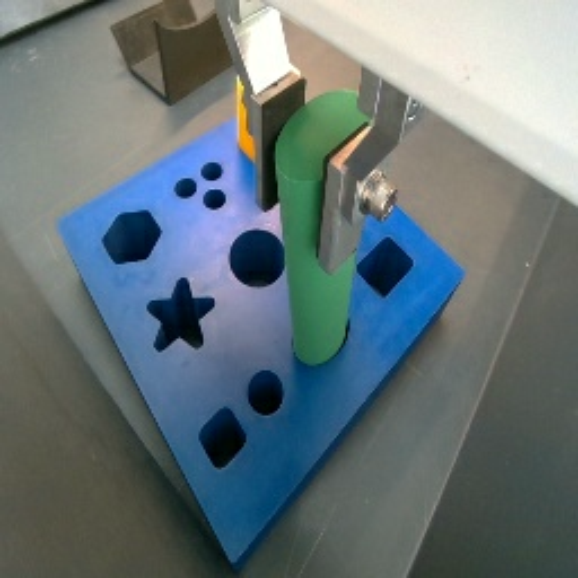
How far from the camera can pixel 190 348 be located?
0.23 m

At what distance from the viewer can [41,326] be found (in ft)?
0.87

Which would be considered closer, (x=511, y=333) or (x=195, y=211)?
(x=195, y=211)

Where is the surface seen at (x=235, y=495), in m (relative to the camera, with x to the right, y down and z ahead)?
(-0.026, 0.085, 0.195)

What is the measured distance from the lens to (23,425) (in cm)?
19.9

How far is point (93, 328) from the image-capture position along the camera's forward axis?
0.952 ft

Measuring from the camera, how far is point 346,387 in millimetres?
229

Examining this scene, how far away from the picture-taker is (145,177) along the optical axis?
11.86 inches

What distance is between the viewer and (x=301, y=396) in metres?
0.22

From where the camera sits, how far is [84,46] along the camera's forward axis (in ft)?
1.57

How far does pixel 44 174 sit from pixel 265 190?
1.080 ft

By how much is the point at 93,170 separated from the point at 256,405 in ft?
0.89

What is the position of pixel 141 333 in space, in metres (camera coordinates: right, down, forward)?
(-0.094, 0.021, 0.236)

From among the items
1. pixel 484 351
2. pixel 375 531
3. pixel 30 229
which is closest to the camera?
pixel 375 531

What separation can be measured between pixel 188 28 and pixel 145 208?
0.21 m

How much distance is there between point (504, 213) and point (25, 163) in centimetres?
51.8

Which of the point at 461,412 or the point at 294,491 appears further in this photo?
the point at 461,412
